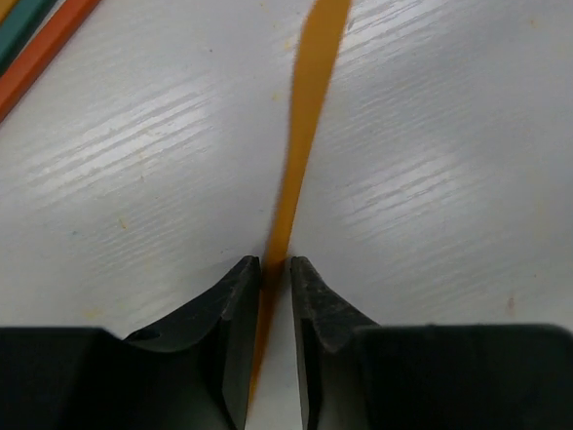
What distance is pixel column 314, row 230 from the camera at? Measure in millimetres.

Close to 149 mm.

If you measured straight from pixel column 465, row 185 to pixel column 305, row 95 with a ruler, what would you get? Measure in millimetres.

~73 mm

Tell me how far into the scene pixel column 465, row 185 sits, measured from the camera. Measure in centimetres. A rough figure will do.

Maybe 15 cm.

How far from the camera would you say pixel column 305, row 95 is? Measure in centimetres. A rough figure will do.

It's roughly 14 cm from the lens.

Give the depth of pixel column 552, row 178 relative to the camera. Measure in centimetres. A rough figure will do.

About 15 cm.

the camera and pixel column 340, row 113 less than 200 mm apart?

yes

